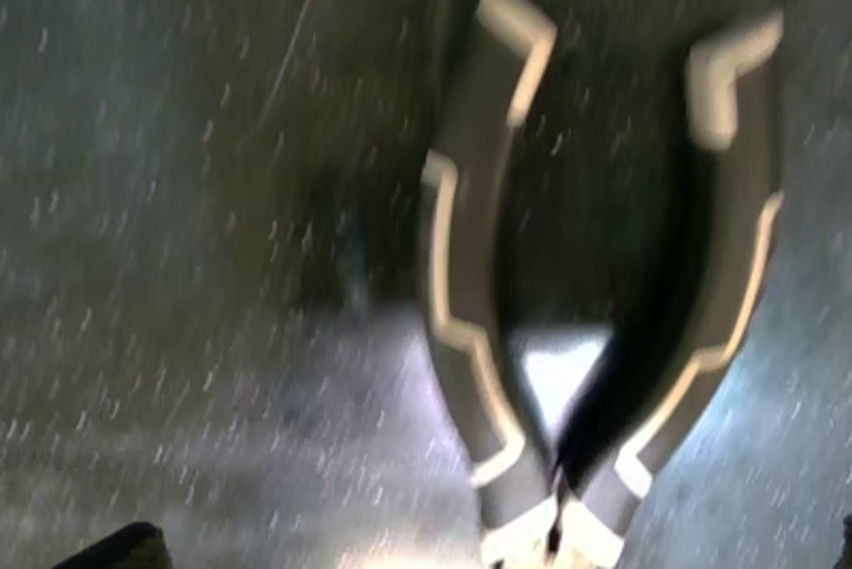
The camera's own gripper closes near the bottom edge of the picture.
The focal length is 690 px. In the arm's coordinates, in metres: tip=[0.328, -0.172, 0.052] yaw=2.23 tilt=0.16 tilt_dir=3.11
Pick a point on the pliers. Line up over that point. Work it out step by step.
Pliers: at (559, 493)
Where the gripper would land: (485, 463)
Error right in the picture ≈ 0.014 m
Error up in the picture ≈ -0.011 m
Picture right, in the arm's axes = (cos(yaw), sin(yaw)) = (cos(2.23), sin(2.23)) = (-0.612, 0.790)
Picture up, in the arm's axes = (-sin(yaw), cos(yaw)) = (-0.790, -0.612)
Move = error right · picture right + error up · picture up = 0.014 · (-0.612, 0.790) + (-0.011) · (-0.790, -0.612) = (0.000, 0.018) m
Target = tip + move = (0.328, -0.172) + (0.000, 0.018) = (0.328, -0.154) m
Length of the move = √(0.000² + 0.018²) = 0.018 m
Lined up to begin with (within 0.02 m)? 0.018 < 0.02, so yes
